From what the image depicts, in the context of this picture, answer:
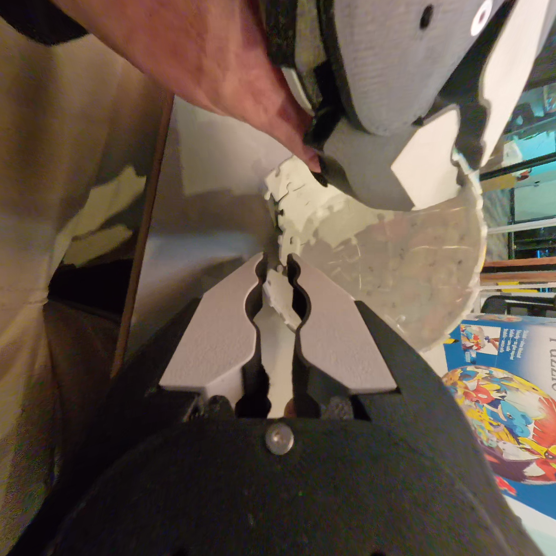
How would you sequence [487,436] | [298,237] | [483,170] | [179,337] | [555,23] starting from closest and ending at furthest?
[179,337] → [298,237] → [487,436] → [555,23] → [483,170]

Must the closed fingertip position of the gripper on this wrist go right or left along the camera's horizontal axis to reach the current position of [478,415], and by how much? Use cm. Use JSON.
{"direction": "right", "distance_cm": 23.6}

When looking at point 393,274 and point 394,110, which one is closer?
point 394,110

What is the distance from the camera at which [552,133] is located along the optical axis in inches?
157.55

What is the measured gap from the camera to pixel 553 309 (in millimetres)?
1522

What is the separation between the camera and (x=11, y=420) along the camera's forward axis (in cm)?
10.0

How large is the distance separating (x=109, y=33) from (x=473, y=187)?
0.15m

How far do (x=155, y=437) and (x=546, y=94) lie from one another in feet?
21.77

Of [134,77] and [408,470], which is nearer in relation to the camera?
[408,470]

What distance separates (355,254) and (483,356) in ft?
0.80

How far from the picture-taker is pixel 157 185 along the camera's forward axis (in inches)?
5.00

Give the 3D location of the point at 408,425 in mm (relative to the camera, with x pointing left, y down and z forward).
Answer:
(-31, 35, 56)

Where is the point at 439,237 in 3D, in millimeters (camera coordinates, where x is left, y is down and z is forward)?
(-87, -22, 126)

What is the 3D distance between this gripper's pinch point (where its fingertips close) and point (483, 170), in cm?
428.9

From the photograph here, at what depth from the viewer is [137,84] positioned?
12.7cm

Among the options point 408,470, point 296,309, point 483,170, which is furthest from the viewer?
point 483,170

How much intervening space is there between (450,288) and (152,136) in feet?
0.59

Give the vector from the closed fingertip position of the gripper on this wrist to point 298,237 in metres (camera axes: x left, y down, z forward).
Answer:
(-0.014, -0.014, 0.013)

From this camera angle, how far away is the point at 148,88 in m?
0.13

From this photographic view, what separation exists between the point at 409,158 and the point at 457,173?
46mm

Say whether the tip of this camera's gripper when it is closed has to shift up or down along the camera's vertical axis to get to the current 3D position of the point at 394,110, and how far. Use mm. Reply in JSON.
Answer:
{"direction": "up", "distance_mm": 27}

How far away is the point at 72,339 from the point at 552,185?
7.03 m

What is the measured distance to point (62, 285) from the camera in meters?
0.13

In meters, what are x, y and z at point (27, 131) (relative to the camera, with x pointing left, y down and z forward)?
(0.104, -0.061, 0.097)

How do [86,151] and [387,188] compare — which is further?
[86,151]

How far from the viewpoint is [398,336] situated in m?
0.08

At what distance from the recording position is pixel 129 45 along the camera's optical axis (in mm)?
66
